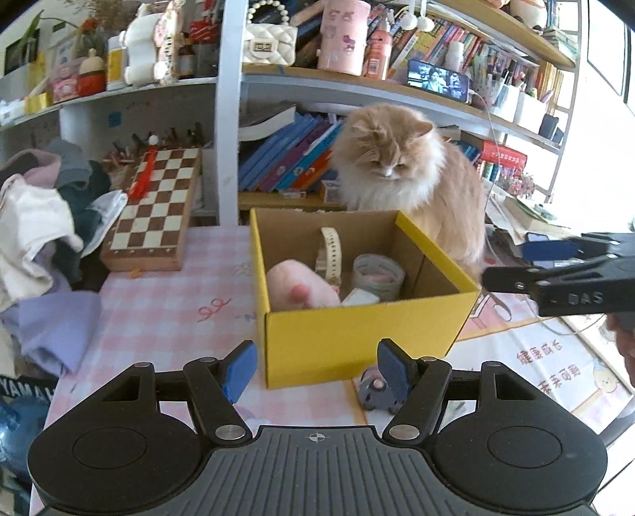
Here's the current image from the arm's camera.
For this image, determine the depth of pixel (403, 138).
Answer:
It's roughly 374 mm from the lens.
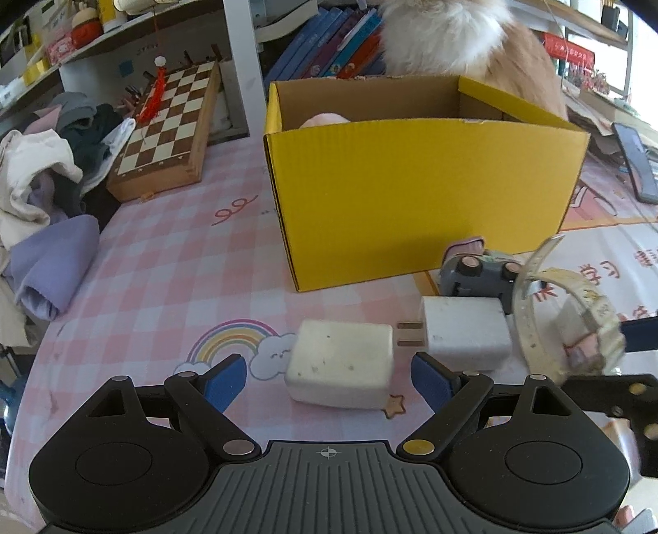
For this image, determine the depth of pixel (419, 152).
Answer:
It's roughly 151 mm from the lens.
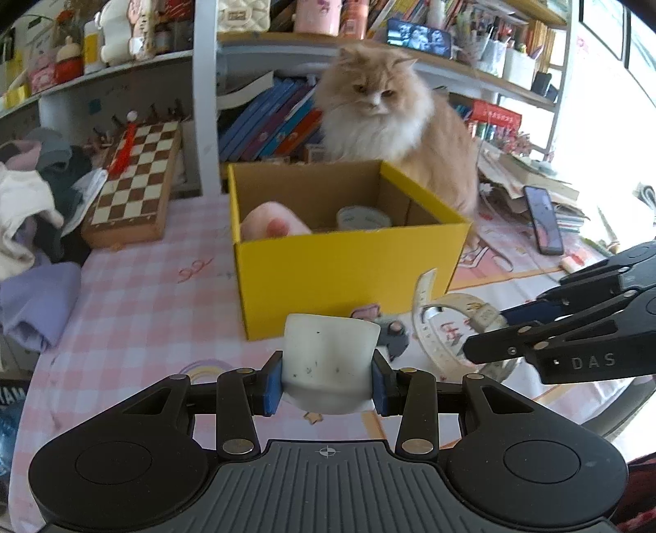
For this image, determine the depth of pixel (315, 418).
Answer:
It's roughly 240 mm from the lens.
